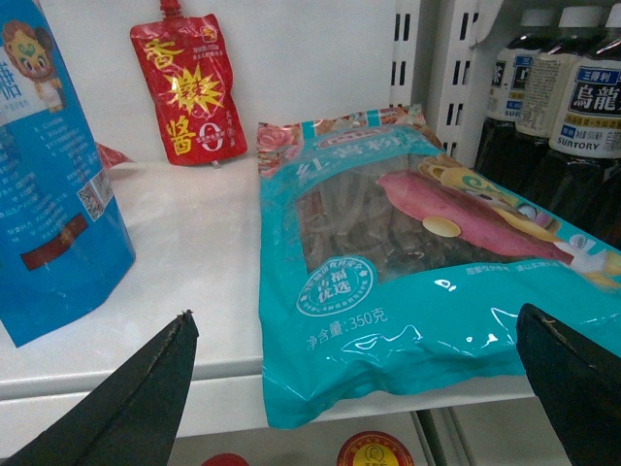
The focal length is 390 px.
Question: Is the red pouch less than 800 millimetres away from the gripper tips or not?
Answer: yep

Question: lateral delta fingertips to the teal snack bag
Tell me briefly.
Answer: 42 millimetres right, more or less.

